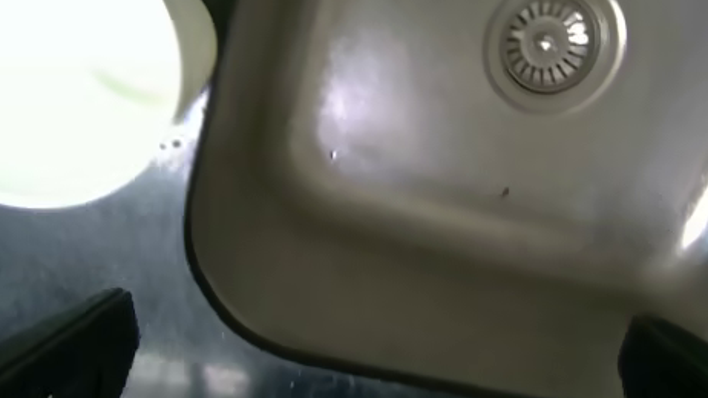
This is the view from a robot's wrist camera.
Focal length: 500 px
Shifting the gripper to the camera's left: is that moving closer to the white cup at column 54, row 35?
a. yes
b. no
a.
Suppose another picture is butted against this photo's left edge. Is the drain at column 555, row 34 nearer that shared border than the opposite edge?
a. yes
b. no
b.
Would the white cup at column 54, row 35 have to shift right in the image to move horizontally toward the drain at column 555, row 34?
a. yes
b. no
a.
